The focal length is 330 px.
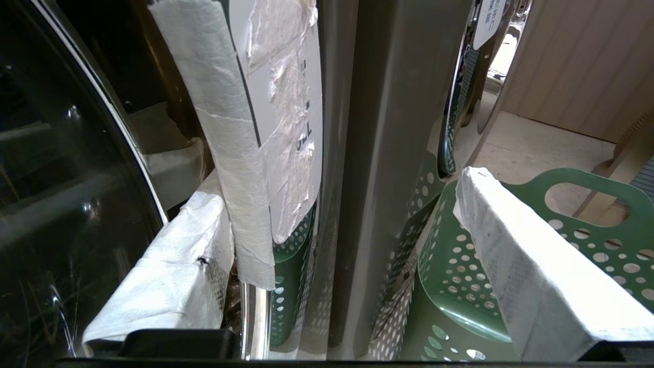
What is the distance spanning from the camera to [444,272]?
484 millimetres

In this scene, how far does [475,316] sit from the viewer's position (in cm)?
48.5

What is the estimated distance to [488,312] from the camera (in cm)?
47.6
